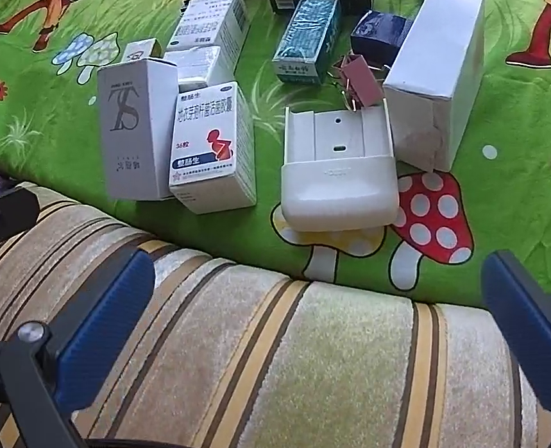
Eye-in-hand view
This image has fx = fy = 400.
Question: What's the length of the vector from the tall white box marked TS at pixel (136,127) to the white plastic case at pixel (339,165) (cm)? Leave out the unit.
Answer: 11.8

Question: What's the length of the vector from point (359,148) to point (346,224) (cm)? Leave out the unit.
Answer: 5.5

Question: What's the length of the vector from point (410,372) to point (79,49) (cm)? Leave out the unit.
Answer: 41.5

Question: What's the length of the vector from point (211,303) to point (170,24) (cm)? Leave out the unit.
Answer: 27.8

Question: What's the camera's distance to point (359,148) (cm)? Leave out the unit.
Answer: 23.3

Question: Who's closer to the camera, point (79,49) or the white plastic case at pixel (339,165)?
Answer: white plastic case at pixel (339,165)

